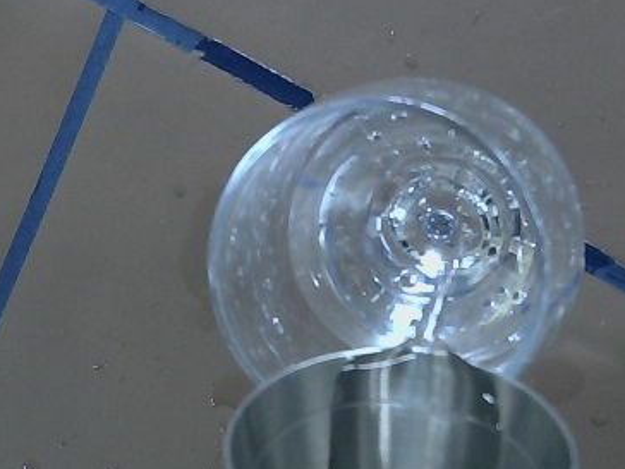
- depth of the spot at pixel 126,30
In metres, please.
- 0.367 metres from the camera.
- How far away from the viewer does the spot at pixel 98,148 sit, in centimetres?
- I'd estimate 37.7 centimetres.
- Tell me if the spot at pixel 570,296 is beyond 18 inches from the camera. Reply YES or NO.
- NO
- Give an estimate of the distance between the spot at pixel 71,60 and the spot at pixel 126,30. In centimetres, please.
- Just about 3.1 centimetres.
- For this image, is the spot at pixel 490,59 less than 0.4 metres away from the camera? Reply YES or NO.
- YES
